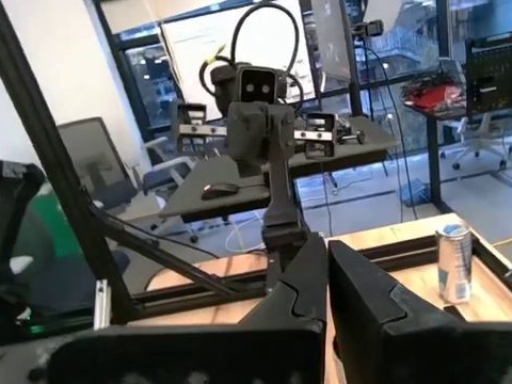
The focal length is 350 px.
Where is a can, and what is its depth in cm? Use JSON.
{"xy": [454, 236], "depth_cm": 54.2}
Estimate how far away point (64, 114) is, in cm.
306.2
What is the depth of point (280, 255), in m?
0.700
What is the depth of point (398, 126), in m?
3.487
